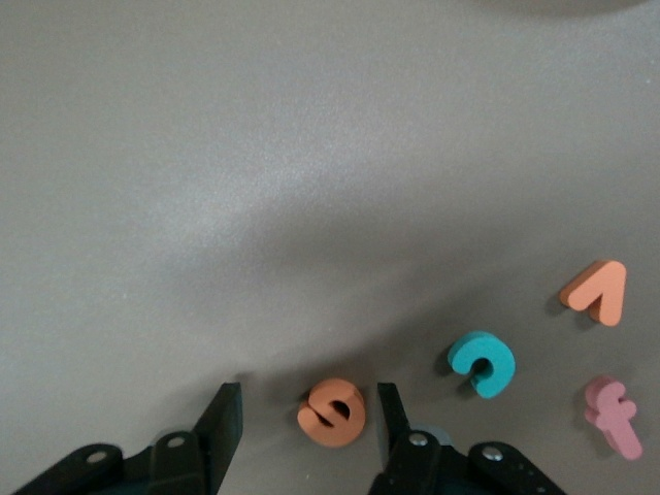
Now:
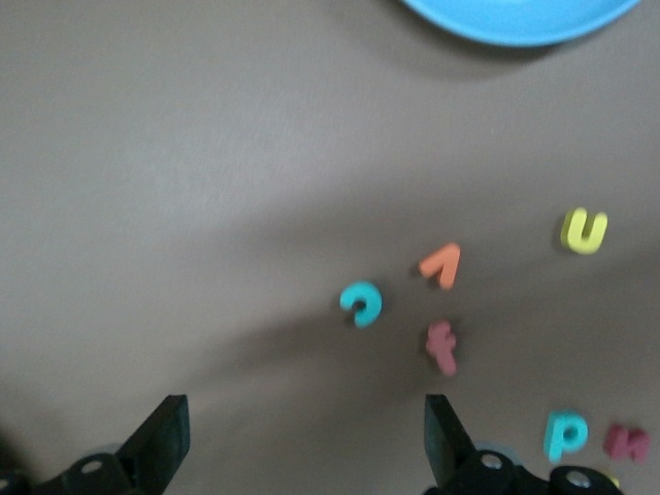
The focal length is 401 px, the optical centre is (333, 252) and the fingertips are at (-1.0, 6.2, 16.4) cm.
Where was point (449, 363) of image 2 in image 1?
[629, 442]
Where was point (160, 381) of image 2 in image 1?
out of view
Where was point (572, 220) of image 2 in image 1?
out of view
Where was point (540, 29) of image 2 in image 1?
out of view
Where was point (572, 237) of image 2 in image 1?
out of view
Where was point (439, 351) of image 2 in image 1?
[611, 424]
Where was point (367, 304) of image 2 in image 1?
[494, 365]
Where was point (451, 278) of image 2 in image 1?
[616, 313]
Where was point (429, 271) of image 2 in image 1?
[581, 305]
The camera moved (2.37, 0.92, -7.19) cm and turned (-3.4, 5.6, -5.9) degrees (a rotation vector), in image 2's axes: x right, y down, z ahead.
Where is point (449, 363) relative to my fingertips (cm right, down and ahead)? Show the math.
Same point in image 1: (629, 442)
Lens distortion: small
Corrected for the turn = (629, 442) rotated by (3.4, -5.6, 5.9) degrees = (548, 428)
Parallax in x = 548 - 449 = 99 px
Pixels from centre = 548 - 333 = 215 px
Depth = (focal length * move right - pixels from centre * move ahead) / parallax = (401 * 2.37 - 215 * (-7.19)) / 99 = (950.37 - (-1545.85)) / 99 = 2496.22 / 99 = 25.2 cm
Right of the camera = (x - centre x) * depth / focal length = (449 - 333) * 25.2 / 401 = 7.3 cm
Down from the camera = (y - centre y) * depth / focal length = (363 - 252) * 25.2 / 401 = 7.0 cm
Offset = (right, down, depth) - fingertips = (7.3, 7.0, 25.2) - (-1.0, 6.2, 16.4) = (8.3, 0.8, 8.8) cm
Would closing now pinch that exact spot? no
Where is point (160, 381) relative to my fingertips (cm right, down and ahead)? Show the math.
Same point in image 1: out of view, so can't triangulate
Depth ~ 24.4 cm
Right of the camera = (x - centre x) * depth / focal length = (160 - 333) * 24.4 / 401 = -10.5 cm
Down from the camera = (y - centre y) * depth / focal length = (381 - 252) * 24.4 / 401 = 7.8 cm
Offset = (right, down, depth) - fingertips = (-10.5, 7.8, 24.4) - (-1.0, 6.2, 16.4) = (-9.5, 1.6, 8.0) cm
Would closing now pinch that exact spot? no
